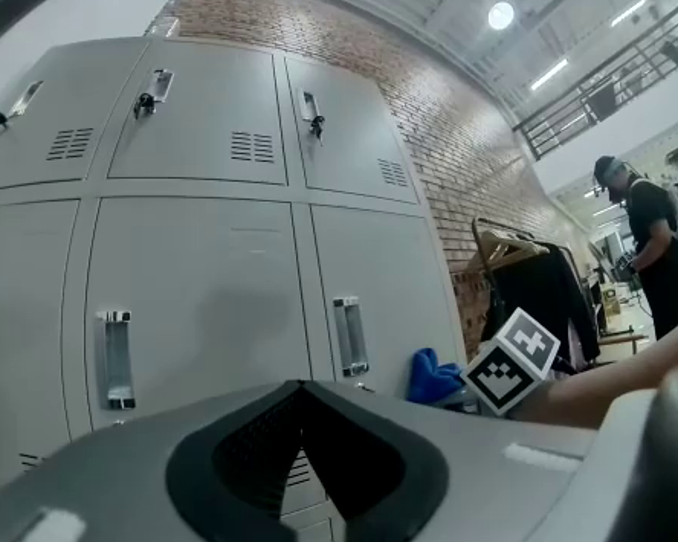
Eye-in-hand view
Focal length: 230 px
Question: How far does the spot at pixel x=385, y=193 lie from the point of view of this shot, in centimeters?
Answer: The spot at pixel x=385, y=193 sits about 43.8 centimeters away.

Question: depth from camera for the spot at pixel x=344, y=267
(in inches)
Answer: 13.3 inches.

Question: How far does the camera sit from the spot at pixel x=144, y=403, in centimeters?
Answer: The camera is 16.7 centimeters from the spot at pixel x=144, y=403.

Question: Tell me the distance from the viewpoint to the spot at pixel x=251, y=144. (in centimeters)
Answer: It's roughly 32.5 centimeters from the lens.

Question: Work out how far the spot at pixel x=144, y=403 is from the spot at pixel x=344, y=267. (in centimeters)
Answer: About 30.3 centimeters, straight-line.

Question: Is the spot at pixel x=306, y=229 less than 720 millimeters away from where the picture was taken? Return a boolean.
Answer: true

